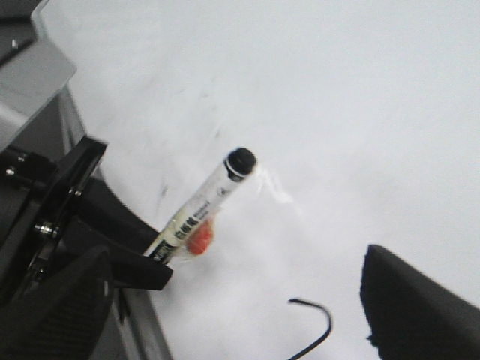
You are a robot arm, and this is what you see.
the marker @ (237, 165) width across	0.5 inches
the marker @ (237, 165) camera range	6.8 inches
